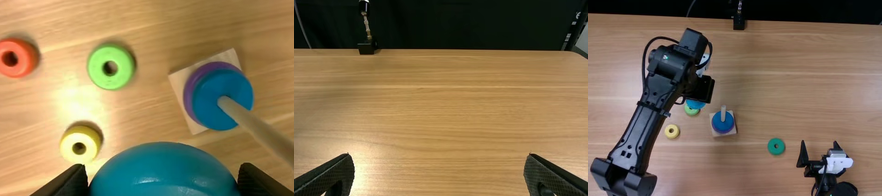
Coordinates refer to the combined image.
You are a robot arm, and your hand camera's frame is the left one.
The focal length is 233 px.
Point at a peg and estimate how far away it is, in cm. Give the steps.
Pixel: (271, 140)
Edge pixels: (262, 145), (275, 129)
Apparent size = √((275 - 262)² + (145 - 129)²) = 21 px
Real size ≈ 1.3 cm
Depth = focal length × real size / apparent size = 233 × 1.3 / 21 = 14.4 cm
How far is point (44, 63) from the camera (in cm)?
26.8
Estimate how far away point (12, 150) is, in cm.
29.4
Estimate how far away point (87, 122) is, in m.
0.294
